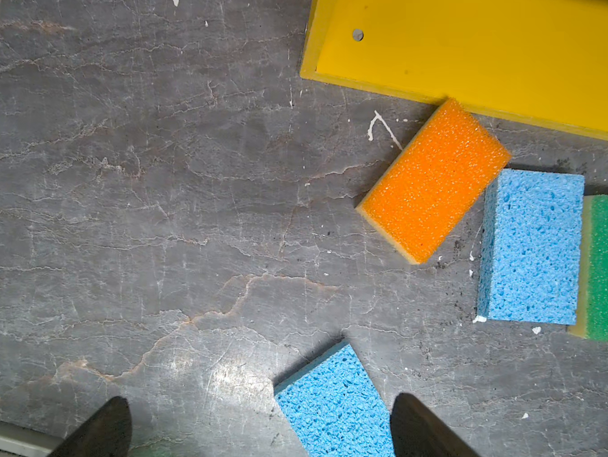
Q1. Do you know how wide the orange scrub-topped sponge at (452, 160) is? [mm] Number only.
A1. 71

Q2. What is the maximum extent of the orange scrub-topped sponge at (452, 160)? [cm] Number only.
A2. 11.7

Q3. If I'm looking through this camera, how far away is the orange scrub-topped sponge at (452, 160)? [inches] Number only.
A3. 9.9

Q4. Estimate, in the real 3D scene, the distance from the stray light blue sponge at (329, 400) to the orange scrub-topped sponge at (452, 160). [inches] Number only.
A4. 8.4

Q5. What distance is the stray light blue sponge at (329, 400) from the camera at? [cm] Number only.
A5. 25.1

